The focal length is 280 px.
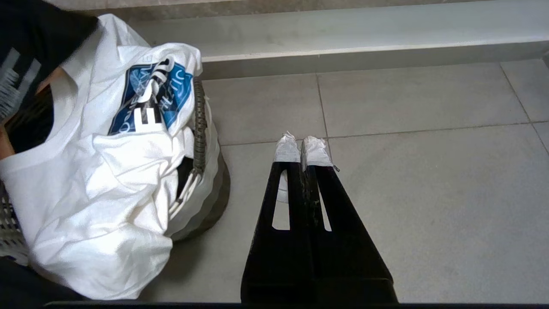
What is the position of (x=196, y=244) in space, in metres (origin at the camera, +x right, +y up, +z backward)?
(-0.196, -0.225, -0.669)

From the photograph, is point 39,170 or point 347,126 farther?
point 347,126

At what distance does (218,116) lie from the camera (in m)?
0.816

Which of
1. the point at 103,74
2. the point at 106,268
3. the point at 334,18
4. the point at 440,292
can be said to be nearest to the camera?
the point at 106,268

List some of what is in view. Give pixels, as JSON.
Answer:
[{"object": "laundry basket", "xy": [210, 193]}]

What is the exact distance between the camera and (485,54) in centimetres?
85.7

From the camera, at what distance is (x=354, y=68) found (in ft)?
2.865

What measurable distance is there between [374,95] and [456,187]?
13.20 inches

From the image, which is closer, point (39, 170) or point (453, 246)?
point (39, 170)

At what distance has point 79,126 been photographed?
41.2 cm

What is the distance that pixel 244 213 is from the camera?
2.291 ft

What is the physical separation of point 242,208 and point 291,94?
37.5cm

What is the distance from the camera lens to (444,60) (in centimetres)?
86.7

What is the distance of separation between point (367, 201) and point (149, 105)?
21.63 inches

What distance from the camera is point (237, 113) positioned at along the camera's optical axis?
82.5 cm

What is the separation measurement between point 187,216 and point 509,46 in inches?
39.71

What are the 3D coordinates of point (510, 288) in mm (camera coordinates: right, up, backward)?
(516, -309, -621)

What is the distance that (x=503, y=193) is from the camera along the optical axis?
71.2 cm
